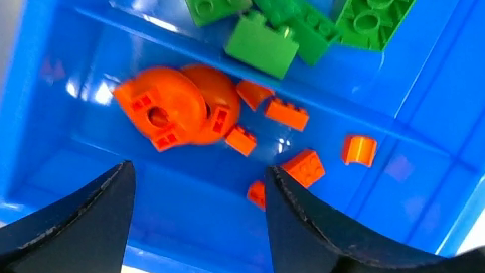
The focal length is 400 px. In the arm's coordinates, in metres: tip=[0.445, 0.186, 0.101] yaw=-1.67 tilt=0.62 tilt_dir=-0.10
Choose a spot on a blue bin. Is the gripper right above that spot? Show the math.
Blue bin: pixel (444, 102)
Spot straight below the gripper: (204, 123)
Gap right in the image ≈ 0.123 m
Gap up in the image ≈ 0.016 m
Image right, in the arm's axes = (cos(yaw), sin(yaw)) = (cos(-1.67), sin(-1.67)) = (-0.099, -0.995)
Image up, in the arm's axes = (-sin(yaw), cos(yaw)) = (0.995, -0.099)
Move = gap right × image right + gap up × image up = 0.123 × (-0.099, -0.995) + 0.016 × (0.995, -0.099) = (0.004, -0.124) m
Goal = tip + move = (0.445, 0.186) + (0.004, -0.124) = (0.449, 0.062) m
Length of the move = √(0.004² + (-0.124)²) = 0.124 m
Lined up (within 0.02 m)? 0.124 ≥ 0.02, so no
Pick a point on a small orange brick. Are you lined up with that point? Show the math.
Small orange brick: pixel (240, 140)
Spot straight below the gripper: (204, 123)
Gap right in the image ≈ 0.021 m
Gap up in the image ≈ -0.012 m
Image right, in the arm's axes = (cos(yaw), sin(yaw)) = (cos(-1.67), sin(-1.67)) = (-0.099, -0.995)
Image up, in the arm's axes = (-sin(yaw), cos(yaw)) = (0.995, -0.099)
Move = gap right × image right + gap up × image up = 0.021 × (-0.099, -0.995) + (-0.012) × (0.995, -0.099) = (-0.014, -0.020) m
Goal = tip + move = (0.445, 0.186) + (-0.014, -0.020) = (0.431, 0.166) m
Length of the move = √((-0.014)² + (-0.020)²) = 0.024 m
Lined up (within 0.02 m)? 0.024 ≥ 0.02, so no
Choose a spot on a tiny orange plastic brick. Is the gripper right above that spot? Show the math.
Tiny orange plastic brick: pixel (359, 148)
Spot straight below the gripper: (204, 123)
Gap right in the image ≈ 0.092 m
Gap up in the image ≈ -0.017 m
Image right, in the arm's axes = (cos(yaw), sin(yaw)) = (cos(-1.67), sin(-1.67)) = (-0.099, -0.995)
Image up, in the arm's axes = (-sin(yaw), cos(yaw)) = (0.995, -0.099)
Move = gap right × image right + gap up × image up = 0.092 × (-0.099, -0.995) + (-0.017) × (0.995, -0.099) = (-0.026, -0.090) m
Goal = tip + move = (0.445, 0.186) + (-0.026, -0.090) = (0.419, 0.096) m
Length of the move = √((-0.026)² + (-0.090)²) = 0.094 m
Lined up (within 0.02 m)? 0.094 ≥ 0.02, so no
